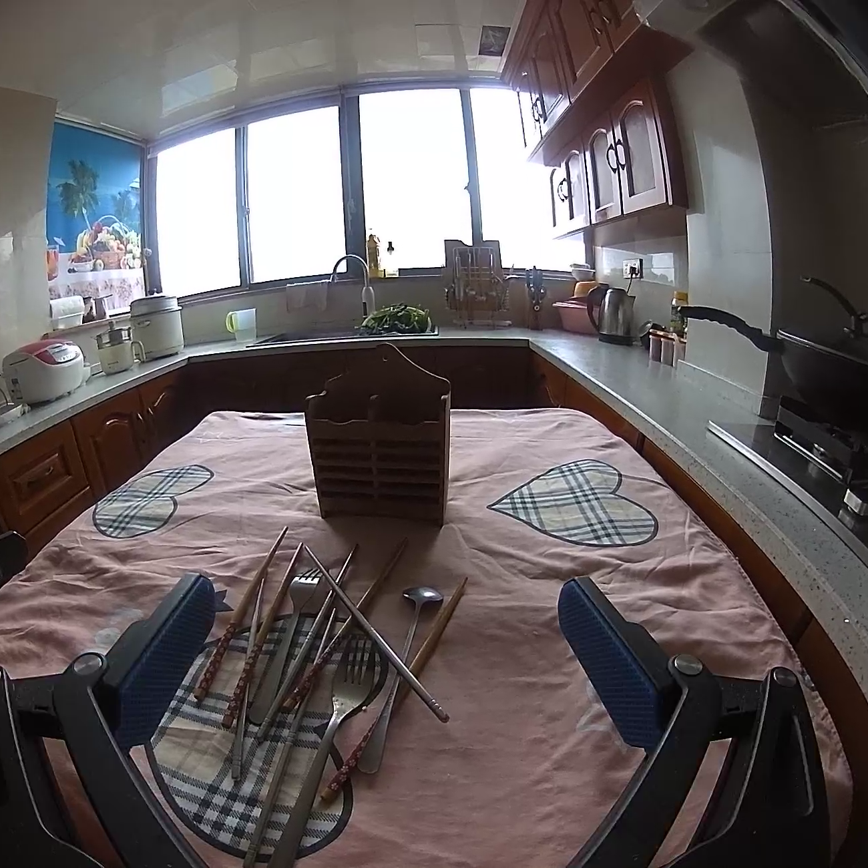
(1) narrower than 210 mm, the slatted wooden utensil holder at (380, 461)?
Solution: Yes
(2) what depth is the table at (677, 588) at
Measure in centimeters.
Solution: 29.6 cm.
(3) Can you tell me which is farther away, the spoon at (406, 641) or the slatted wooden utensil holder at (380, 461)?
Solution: The slatted wooden utensil holder is further away.
